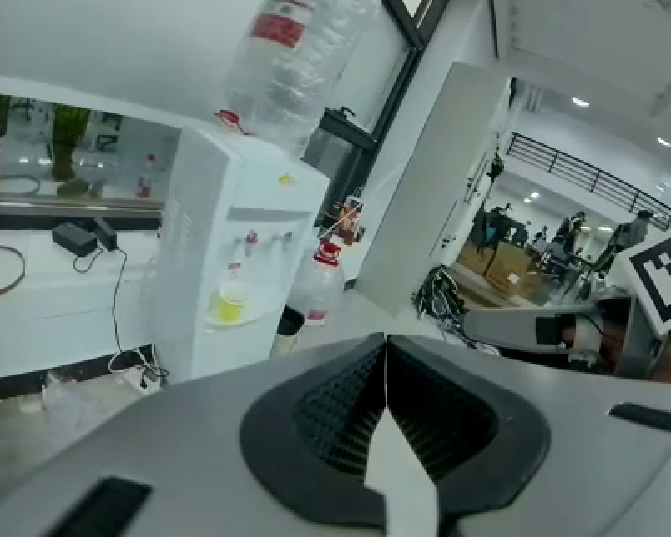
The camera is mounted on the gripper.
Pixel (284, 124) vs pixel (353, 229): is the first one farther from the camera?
No.
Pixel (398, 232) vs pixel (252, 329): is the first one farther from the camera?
Yes.
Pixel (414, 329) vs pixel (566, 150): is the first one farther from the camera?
No.
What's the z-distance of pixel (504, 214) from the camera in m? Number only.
2.68
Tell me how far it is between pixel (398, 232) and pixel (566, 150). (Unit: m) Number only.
7.02
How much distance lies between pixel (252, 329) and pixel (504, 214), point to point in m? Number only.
3.16
